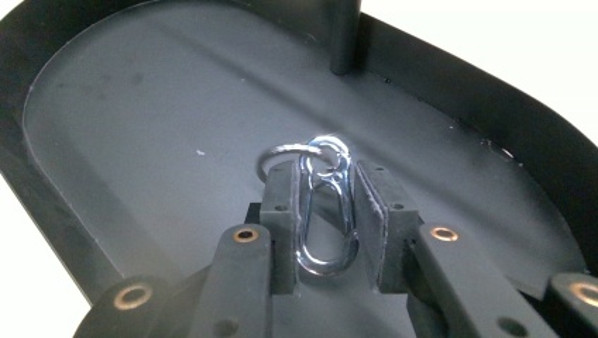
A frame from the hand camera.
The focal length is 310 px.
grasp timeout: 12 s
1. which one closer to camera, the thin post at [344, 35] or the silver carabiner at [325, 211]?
The silver carabiner.
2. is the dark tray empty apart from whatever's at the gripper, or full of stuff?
empty apart from that
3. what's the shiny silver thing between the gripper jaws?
a metal clip with a ring
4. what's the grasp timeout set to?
12 s
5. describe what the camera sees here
A two-jaw gripper is positioned around a shiny metal clip with a ring, over a dark tray with rounded ends and a post near its far wall.
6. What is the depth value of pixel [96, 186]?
Roughly 138 millimetres.
